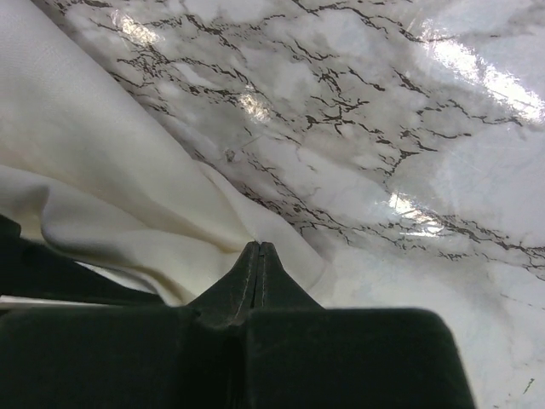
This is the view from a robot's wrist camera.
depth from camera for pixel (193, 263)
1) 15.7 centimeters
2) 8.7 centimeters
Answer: 1
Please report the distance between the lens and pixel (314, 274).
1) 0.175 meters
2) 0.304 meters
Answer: 1
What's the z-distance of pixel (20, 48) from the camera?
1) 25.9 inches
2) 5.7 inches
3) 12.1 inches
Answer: 2
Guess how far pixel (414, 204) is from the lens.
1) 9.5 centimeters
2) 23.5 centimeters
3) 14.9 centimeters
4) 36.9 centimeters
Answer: 3
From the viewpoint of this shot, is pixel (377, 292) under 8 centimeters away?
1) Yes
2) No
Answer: 2
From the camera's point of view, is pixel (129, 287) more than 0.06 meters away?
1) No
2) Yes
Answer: 2
